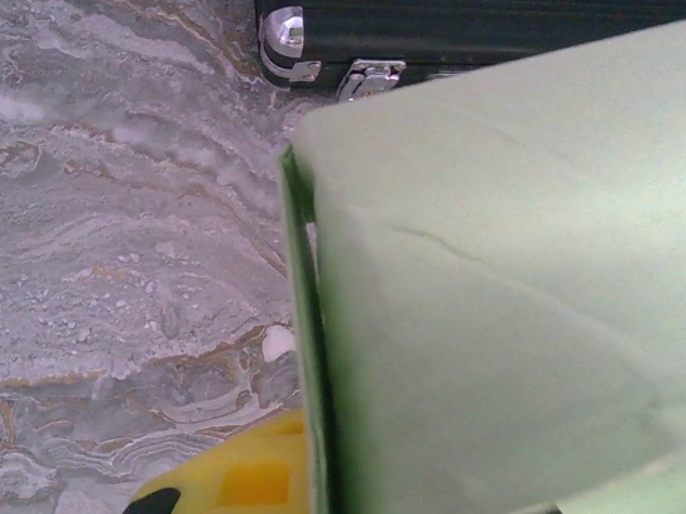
depth to pixel column 357, row 375	73 mm
range pixel column 480, row 324 to pixel column 25, row 0	285 mm
camera-to-pixel column 480, row 324 distance	70 mm
